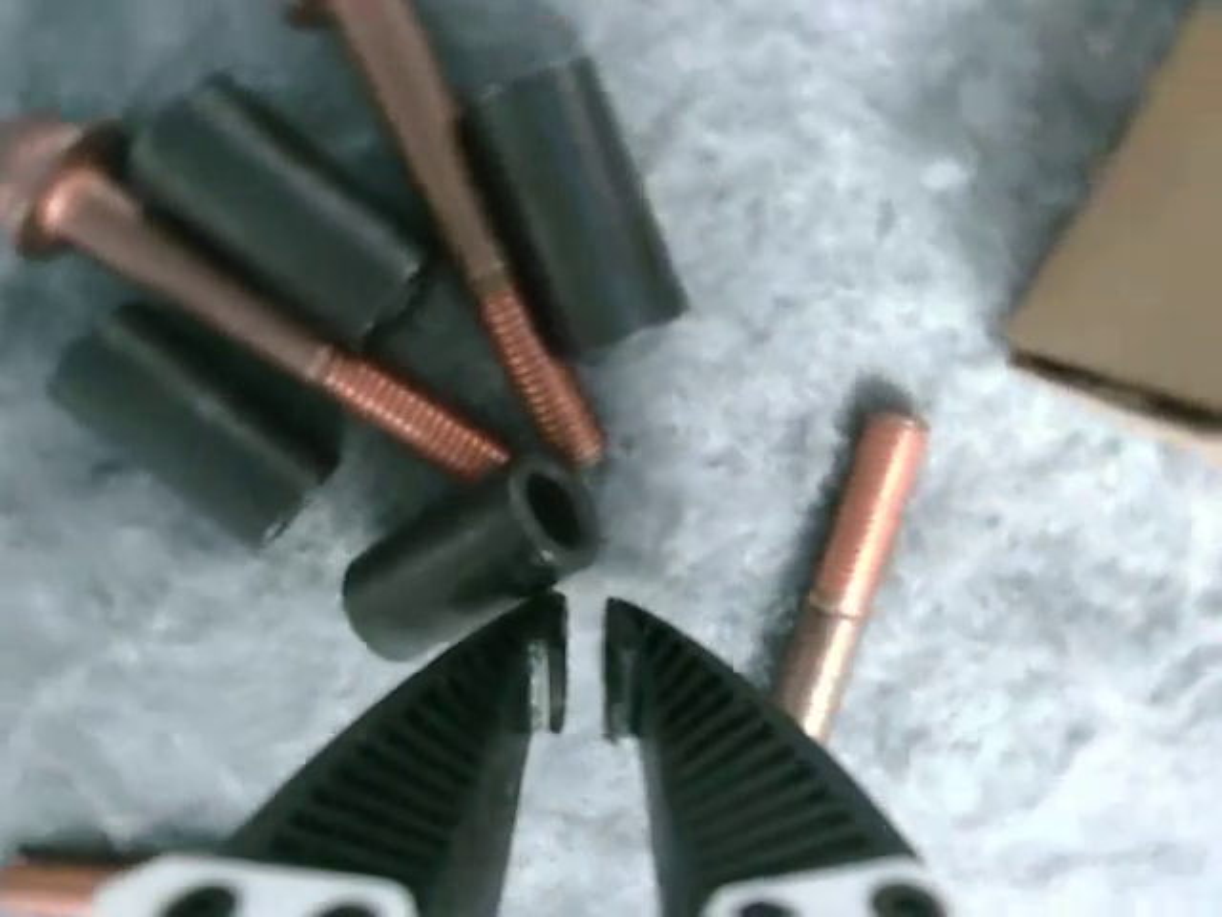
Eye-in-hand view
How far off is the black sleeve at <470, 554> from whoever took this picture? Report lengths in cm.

11.1 cm

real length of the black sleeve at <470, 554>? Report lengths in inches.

1.4 in

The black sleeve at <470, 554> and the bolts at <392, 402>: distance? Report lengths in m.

0.024 m

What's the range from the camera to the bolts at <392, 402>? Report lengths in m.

0.117 m

